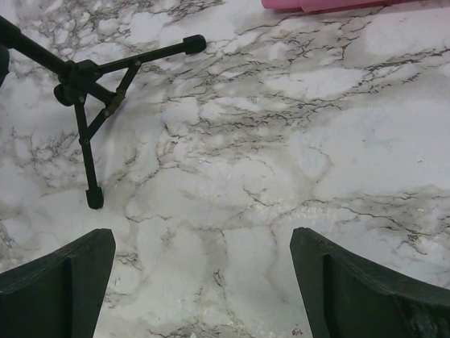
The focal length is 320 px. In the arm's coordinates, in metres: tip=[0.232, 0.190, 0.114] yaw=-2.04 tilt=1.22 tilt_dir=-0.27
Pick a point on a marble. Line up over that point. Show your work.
Marble: pixel (322, 123)
Spot straight below the gripper: (270, 256)
Offset right in the image ≈ 0.048 m
Offset up in the image ≈ 0.095 m
Image right, in the arm's axes = (cos(yaw), sin(yaw)) = (cos(-2.04), sin(-2.04)) = (-0.452, -0.892)
Image up, in the arm's axes = (-sin(yaw), cos(yaw)) = (0.892, -0.452)
Move = offset right · image right + offset up · image up = 0.048 · (-0.452, -0.892) + 0.095 · (0.892, -0.452) = (0.063, -0.086) m
New position = tip + move = (0.232, 0.190) + (0.063, -0.086) = (0.295, 0.104) m
Distance to move = √(0.063² + (-0.086)²) = 0.107 m
Already lined up (within 0.02 m)? 0.107 ≥ 0.02, so no
